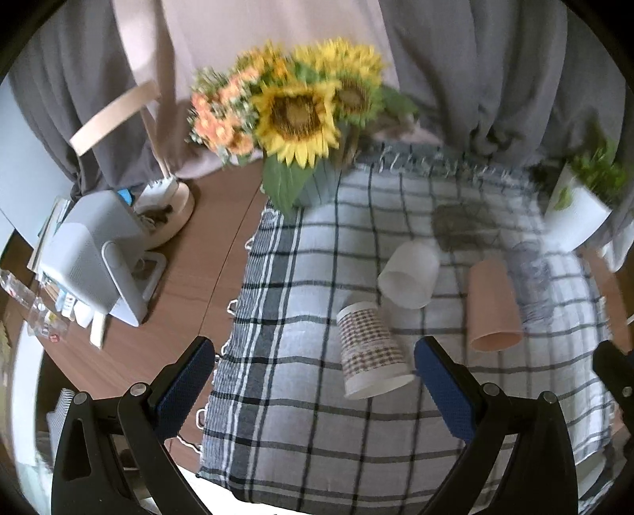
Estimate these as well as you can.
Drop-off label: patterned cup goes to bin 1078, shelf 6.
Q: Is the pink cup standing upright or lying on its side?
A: Lying on its side
Q: The surface at x=494, y=256 and the pink cup located at x=493, y=307: which one is nearer to the camera?
A: The pink cup located at x=493, y=307
Q: Between the white cup located at x=410, y=273 and the houndstooth paper cup located at x=371, y=351, what's closest to the camera?
A: The houndstooth paper cup
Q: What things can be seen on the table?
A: There are several cups, a checked cloth, a vase of sunflowers and orange flowers, a white lamp, a potted green plant and some clear plastic bottles.
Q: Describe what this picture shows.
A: Black gripper fingers reach over a table where paper and plastic cups lie on a grey and white checked cloth, with sunflowers, a lamp and grey curtains behind.
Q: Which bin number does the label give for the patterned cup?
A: The label gives bin 1078 for the patterned cup.
